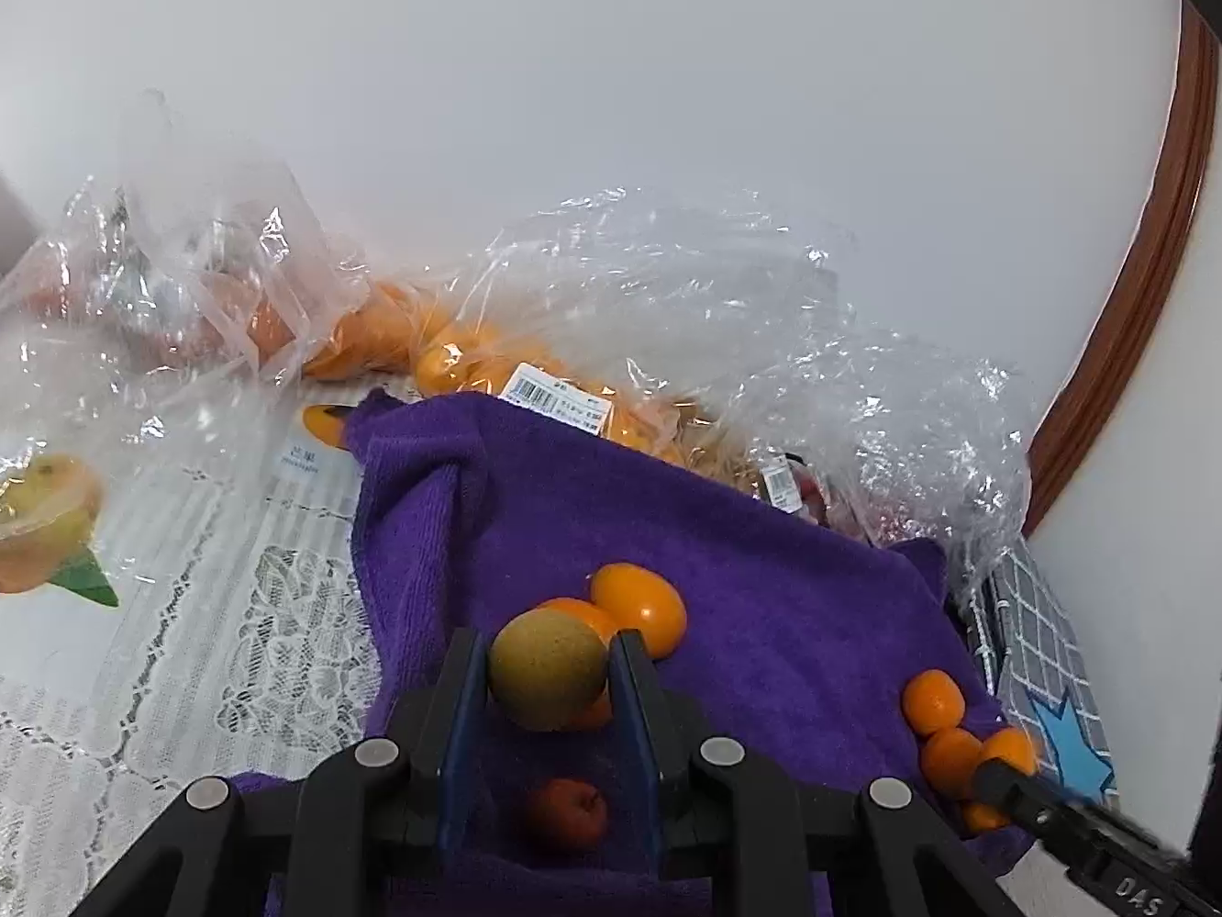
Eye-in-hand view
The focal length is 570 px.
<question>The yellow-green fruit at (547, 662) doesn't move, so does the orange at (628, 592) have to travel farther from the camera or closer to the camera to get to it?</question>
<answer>closer</answer>
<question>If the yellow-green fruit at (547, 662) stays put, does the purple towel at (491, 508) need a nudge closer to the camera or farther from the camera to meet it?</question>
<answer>closer</answer>
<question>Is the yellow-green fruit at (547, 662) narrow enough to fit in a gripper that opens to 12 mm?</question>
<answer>no</answer>
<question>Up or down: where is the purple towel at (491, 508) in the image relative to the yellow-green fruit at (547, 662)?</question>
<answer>up</answer>
